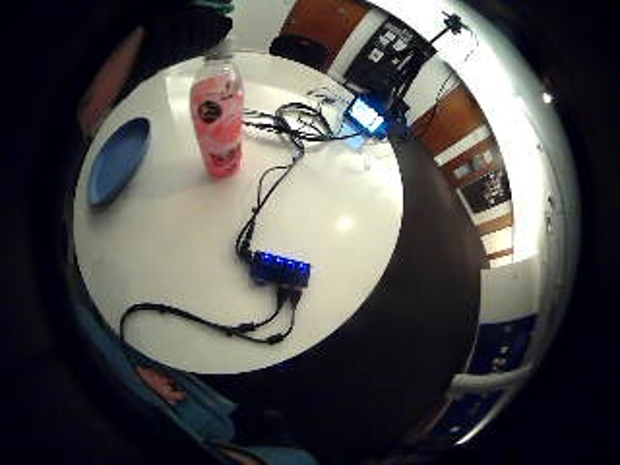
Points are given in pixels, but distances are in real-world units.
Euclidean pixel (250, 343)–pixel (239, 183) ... 26 cm.
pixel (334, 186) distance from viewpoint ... 30 cm.
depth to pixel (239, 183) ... 23 cm.
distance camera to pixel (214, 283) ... 17 cm.
